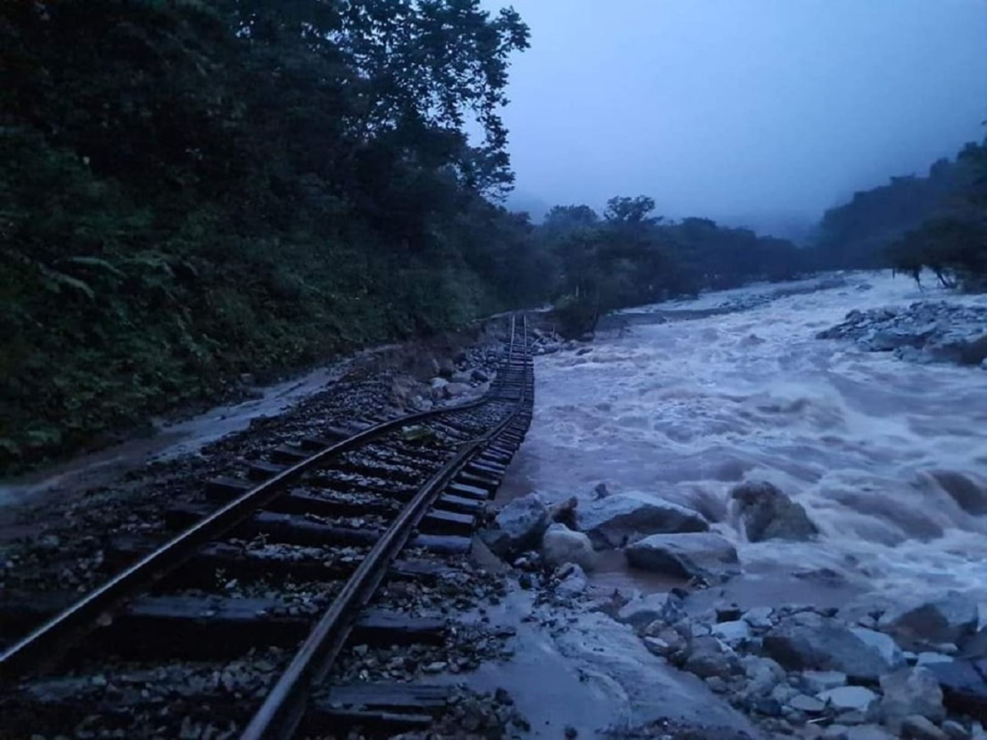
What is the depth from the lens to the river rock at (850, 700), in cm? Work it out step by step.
Edge pixels: (816, 695), (876, 698)
Real size across the line of sight ≈ 33.0 cm
Size in the image = √((876 − 816)² + (698 − 695)²) = 60 px
Focal length ≈ 770 px
Distance from the camera = focal length × real size ÷ size in the image = 770 × 33.0 ÷ 60 = 423.5 cm
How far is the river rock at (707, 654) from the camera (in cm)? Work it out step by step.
Edge pixels: (682, 666), (739, 666)
Real size across the line of sight ≈ 33.7 cm
Size in the image = 739 − 682 = 57 px
Distance from the camera = focal length × real size ÷ size in the image = 770 × 33.7 ÷ 57 = 455.2 cm
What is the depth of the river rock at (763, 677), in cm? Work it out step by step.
Edge pixels: (744, 674), (785, 674)
Real size across the line of sight ≈ 24.3 cm
Size in the image = 785 − 744 = 41 px
Distance from the camera = focal length × real size ÷ size in the image = 770 × 24.3 ÷ 41 = 456.4 cm
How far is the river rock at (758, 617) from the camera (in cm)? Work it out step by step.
Edge pixels: (741, 617), (774, 617)
Real size across the line of sight ≈ 24.4 cm
Size in the image = 774 − 741 = 33 px
Distance from the camera = focal length × real size ÷ size in the image = 770 × 24.4 ÷ 33 = 569.3 cm
